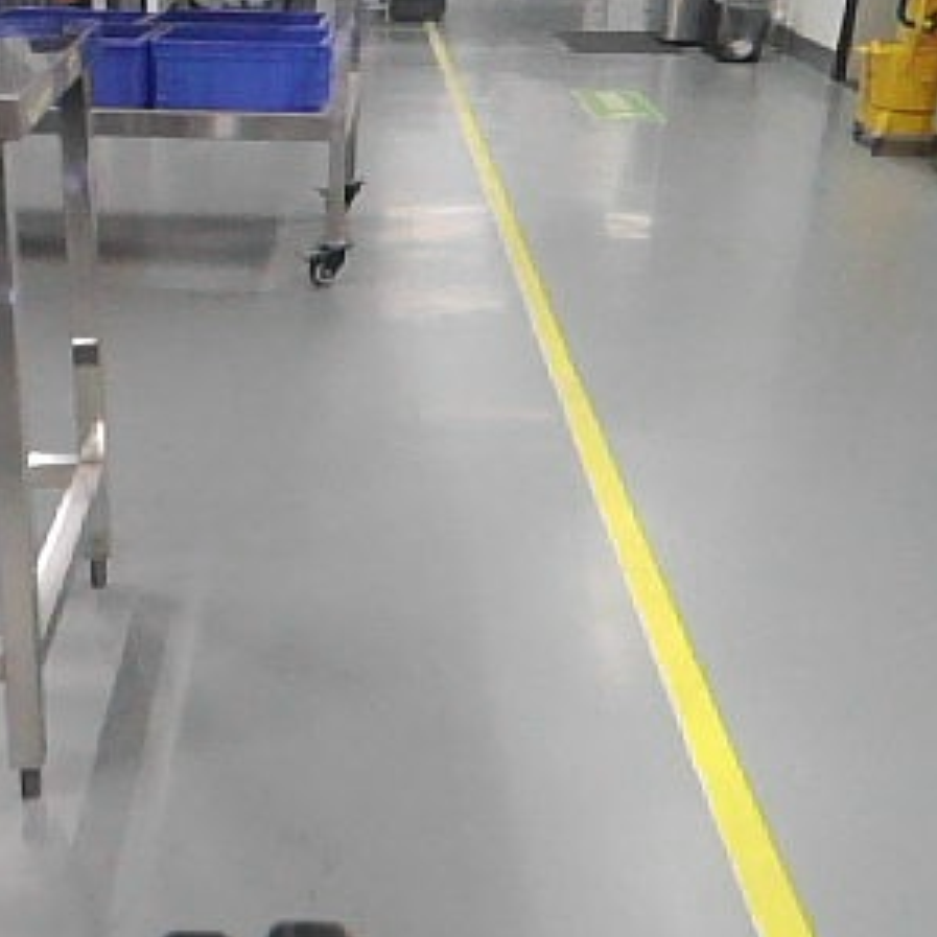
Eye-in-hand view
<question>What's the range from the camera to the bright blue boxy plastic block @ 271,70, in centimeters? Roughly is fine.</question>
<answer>Somewhere near 364 cm.</answer>
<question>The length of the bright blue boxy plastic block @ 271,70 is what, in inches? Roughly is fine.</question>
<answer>16 in or so.</answer>
